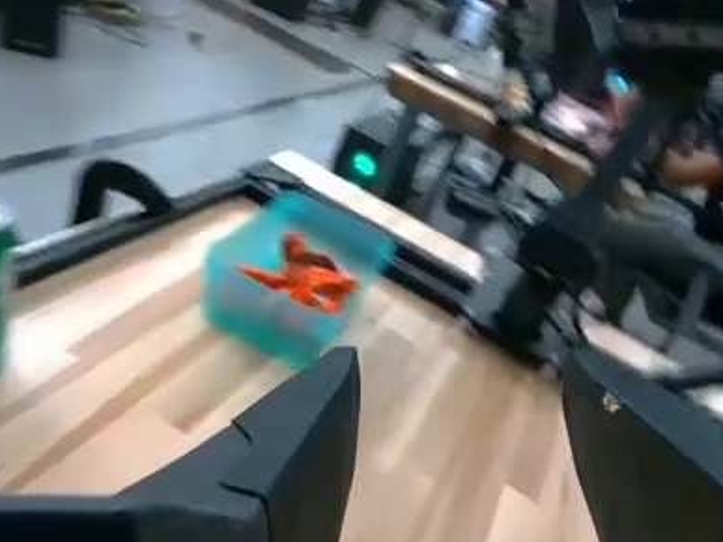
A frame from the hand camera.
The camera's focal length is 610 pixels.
> How wide is the small teal tray, so I know how far to open the claw (mm)?
145
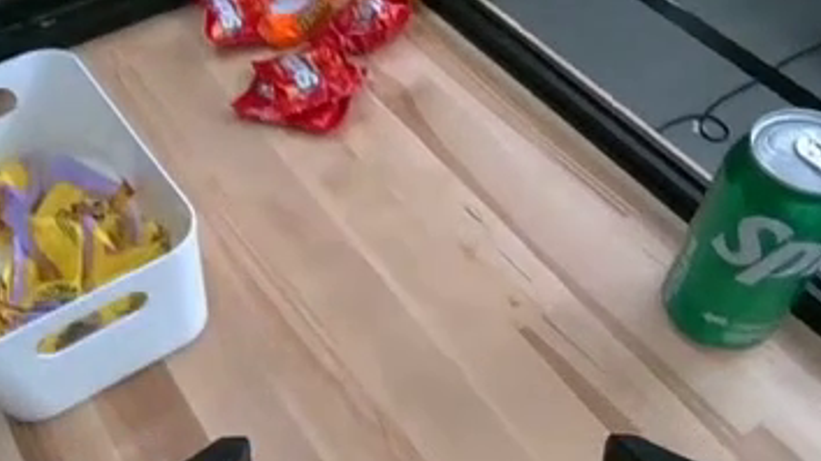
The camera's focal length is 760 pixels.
> How wide is the shiny red candy packet near (298, 96), so I know how far to open the claw (mm)?
74
